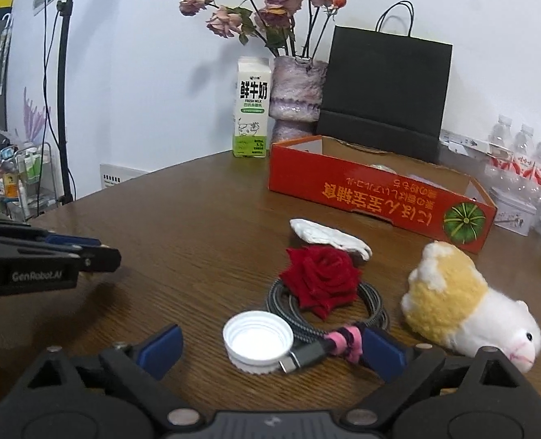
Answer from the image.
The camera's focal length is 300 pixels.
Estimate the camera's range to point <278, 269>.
26.4 centimetres or so.
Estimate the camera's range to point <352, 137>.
60.2 centimetres or so.
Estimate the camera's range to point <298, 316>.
19.5 centimetres or so.
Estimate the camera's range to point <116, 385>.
6.5 centimetres or so.
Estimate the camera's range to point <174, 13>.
80.3 centimetres or so.
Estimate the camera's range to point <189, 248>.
28.6 centimetres or so.
